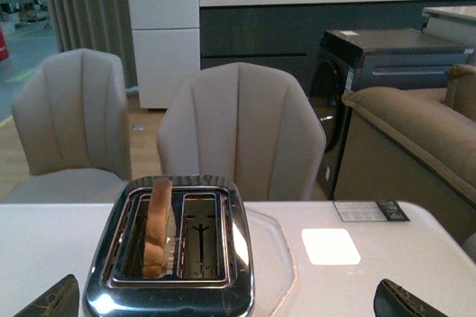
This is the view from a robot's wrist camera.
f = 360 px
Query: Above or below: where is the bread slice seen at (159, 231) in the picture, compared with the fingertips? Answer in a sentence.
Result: The bread slice seen at (159, 231) appears above the fingertips in the picture.
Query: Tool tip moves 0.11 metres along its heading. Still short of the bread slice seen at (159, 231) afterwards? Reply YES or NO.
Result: YES.
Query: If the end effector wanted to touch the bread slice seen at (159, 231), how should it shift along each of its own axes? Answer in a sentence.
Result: Move the gripper 0.044 metres left, 0.119 metres down and 0.208 metres forward.
